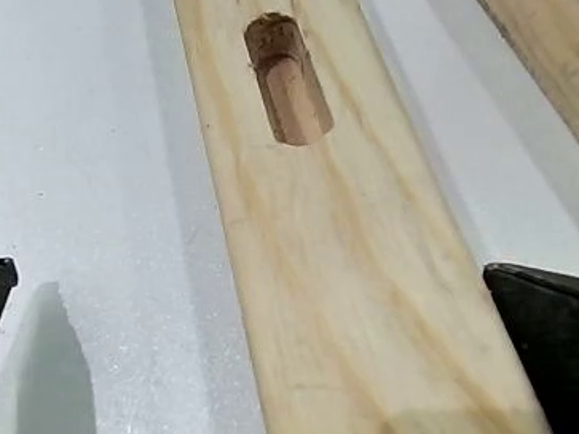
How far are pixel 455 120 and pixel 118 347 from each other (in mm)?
99

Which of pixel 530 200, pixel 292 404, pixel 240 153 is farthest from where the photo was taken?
pixel 530 200

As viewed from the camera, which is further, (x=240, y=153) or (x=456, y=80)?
(x=456, y=80)

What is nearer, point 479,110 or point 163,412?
point 163,412

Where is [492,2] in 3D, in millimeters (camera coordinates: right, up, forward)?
(56, 60, 144)

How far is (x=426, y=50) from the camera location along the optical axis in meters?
0.14

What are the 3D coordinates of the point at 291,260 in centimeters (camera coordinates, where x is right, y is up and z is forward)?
(0.0, -0.7, 7.7)

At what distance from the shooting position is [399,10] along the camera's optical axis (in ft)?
0.48

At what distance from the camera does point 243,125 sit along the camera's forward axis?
0.09 m

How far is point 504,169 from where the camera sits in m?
0.12

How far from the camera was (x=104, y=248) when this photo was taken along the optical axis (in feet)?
0.37

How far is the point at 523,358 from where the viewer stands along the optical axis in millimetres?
80

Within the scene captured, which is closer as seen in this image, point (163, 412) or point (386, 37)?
point (163, 412)

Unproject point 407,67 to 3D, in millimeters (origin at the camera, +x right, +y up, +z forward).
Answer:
(32, 40, 138)

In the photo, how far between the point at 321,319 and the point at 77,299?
0.06m

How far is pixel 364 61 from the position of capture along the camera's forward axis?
9.7cm

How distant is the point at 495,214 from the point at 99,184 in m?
0.10

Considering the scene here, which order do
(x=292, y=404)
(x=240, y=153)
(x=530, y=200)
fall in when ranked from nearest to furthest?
(x=292, y=404) < (x=240, y=153) < (x=530, y=200)

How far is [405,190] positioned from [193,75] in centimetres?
4.7

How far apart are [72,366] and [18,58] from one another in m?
0.09

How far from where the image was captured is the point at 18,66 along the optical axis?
13.9cm

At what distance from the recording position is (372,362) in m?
0.07

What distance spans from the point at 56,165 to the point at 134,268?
3.8 centimetres
